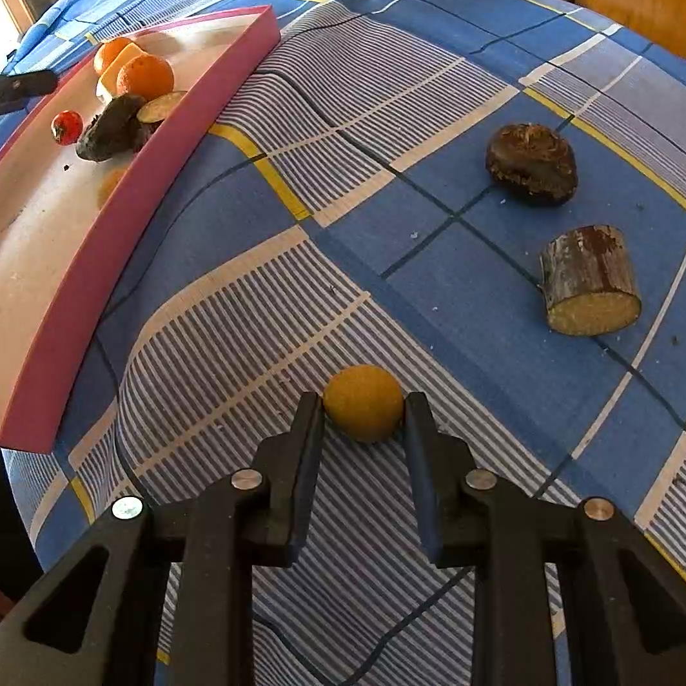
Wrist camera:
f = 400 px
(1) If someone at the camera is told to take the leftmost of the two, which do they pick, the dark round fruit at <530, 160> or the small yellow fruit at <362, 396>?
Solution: The small yellow fruit.
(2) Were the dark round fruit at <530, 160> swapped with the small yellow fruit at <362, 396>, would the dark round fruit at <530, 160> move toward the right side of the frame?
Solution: No.
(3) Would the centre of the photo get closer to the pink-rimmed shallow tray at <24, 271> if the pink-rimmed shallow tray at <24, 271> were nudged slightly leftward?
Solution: No.
